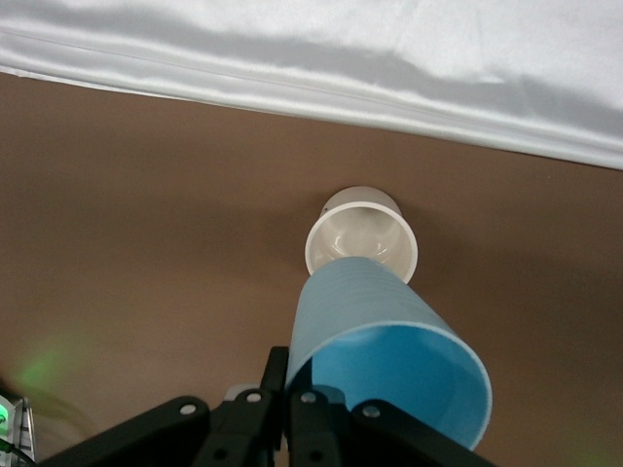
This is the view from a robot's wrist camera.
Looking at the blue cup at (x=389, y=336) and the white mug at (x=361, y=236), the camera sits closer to the blue cup.
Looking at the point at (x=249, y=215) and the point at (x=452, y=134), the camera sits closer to the point at (x=452, y=134).
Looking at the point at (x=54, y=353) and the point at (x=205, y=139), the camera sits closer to the point at (x=205, y=139).
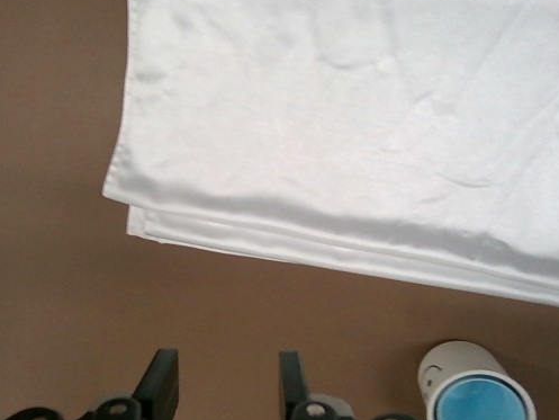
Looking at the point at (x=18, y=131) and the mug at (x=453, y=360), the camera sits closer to the mug at (x=453, y=360).
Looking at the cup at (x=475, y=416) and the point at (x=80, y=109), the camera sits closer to the cup at (x=475, y=416).
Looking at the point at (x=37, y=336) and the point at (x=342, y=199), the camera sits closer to the point at (x=342, y=199).
